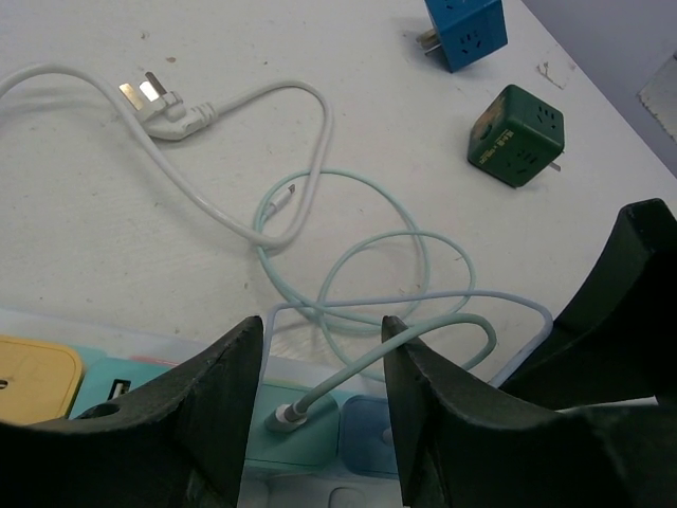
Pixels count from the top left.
Would nudging the camera leftward bring the blue plug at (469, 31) closer to the middle of the view?

no

If the image is split into two equal columns numbered 0 and 1 from the right, which holds the dark green cube adapter, column 1 or column 0?

column 0

A stop to keep the dark green cube adapter from being shoved away by the gripper should go on which side of the dark green cube adapter, left or right, in the camera's view?

right

